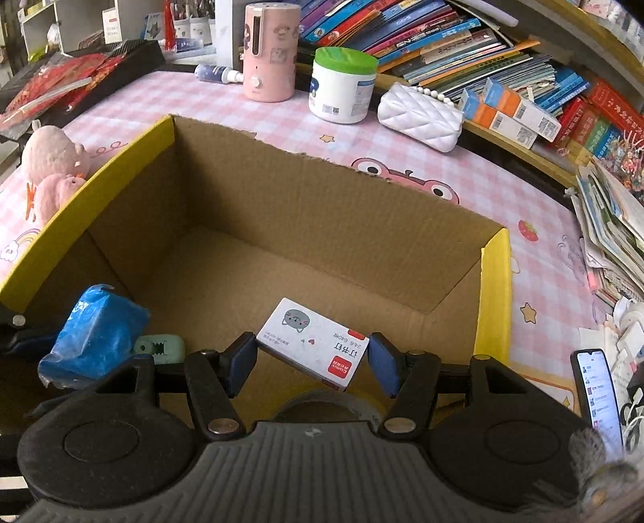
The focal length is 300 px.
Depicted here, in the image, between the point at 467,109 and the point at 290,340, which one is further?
the point at 467,109

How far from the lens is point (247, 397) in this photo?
199 mm

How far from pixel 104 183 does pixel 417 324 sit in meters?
0.259

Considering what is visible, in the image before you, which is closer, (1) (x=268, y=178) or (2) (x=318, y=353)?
(2) (x=318, y=353)

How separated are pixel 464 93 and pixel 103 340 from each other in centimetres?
58.0

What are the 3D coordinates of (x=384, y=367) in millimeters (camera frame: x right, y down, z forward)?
(28, 39, 110)

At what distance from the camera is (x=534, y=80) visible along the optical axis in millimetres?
341

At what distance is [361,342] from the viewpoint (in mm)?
137

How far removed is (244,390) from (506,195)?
0.431 meters

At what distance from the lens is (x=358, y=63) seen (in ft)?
1.118

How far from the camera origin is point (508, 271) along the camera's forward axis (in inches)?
5.28

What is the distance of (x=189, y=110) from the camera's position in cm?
40.5

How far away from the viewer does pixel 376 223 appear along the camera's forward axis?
19.2 centimetres

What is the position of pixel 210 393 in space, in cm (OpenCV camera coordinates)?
(-2.6, 3.3, 7.0)

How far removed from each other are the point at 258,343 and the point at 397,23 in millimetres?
551

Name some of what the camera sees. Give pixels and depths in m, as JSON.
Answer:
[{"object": "pink checked tablecloth", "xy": [402, 145], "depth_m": 0.400}, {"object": "open cardboard box", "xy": [281, 193], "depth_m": 0.203}, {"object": "pink humidifier", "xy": [269, 52], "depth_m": 0.359}, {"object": "pale green clip", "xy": [159, 349], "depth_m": 0.196}, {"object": "white staple box", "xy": [312, 342], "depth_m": 0.136}, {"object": "white quilted purse", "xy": [421, 117], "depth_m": 0.369}]

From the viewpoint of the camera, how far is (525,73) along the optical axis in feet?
1.117

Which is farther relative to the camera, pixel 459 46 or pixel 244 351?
pixel 459 46
